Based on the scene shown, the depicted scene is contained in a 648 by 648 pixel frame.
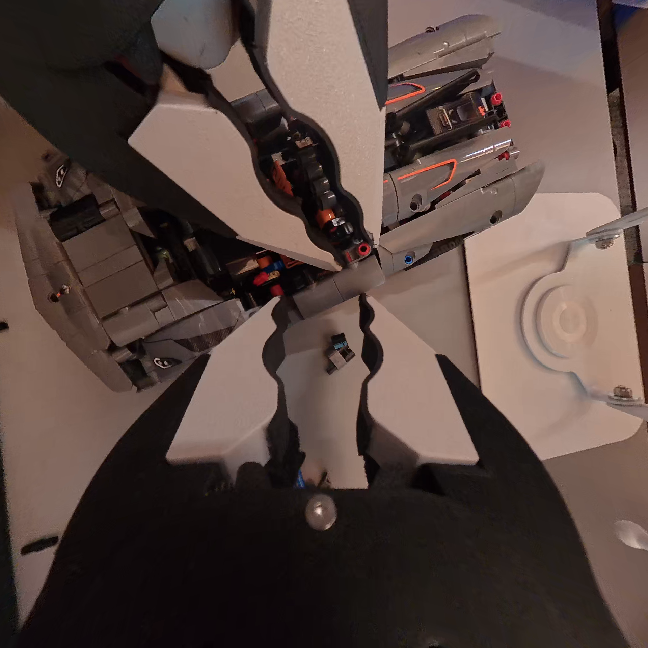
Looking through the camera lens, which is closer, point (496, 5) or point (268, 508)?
point (268, 508)

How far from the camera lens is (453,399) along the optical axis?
0.077 metres

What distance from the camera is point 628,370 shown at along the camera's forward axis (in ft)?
0.817

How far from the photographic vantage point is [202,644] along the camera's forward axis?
36mm

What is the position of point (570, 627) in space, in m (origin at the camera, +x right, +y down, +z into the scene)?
(0.034, 0.042, 0.038)

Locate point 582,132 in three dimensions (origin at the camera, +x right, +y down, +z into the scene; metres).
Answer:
(0.241, -0.178, 0.253)

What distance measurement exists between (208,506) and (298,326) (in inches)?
5.94

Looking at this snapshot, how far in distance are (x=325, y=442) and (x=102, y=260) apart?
17.2 cm

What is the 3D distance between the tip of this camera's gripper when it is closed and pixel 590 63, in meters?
0.358

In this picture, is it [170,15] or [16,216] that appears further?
[16,216]

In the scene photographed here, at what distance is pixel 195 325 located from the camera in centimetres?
13.6

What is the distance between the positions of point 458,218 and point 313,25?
12.2cm

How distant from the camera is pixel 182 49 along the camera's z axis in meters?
0.079

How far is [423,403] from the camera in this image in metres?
0.076

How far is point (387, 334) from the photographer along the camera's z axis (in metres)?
0.102

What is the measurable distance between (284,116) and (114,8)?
0.344 feet

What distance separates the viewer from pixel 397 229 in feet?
0.499

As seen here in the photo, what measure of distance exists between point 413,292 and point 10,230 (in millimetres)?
268

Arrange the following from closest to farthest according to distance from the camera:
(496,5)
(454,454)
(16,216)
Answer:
(454,454)
(16,216)
(496,5)

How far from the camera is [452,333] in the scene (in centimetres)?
22.1

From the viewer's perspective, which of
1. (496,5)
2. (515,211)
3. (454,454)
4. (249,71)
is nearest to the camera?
(454,454)

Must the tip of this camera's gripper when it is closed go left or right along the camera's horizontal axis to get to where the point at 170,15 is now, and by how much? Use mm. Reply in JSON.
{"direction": "left", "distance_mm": 41}

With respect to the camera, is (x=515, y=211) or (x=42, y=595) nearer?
(x=42, y=595)

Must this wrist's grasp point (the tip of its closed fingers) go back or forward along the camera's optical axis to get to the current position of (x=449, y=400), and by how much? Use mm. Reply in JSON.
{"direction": "back", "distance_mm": 76}

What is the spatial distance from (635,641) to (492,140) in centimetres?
44.2

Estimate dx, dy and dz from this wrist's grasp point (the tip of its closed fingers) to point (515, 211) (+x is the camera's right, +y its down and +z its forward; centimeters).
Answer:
(11.8, -5.5, 1.6)

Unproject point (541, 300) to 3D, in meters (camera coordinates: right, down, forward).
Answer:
(0.183, -0.020, 0.229)
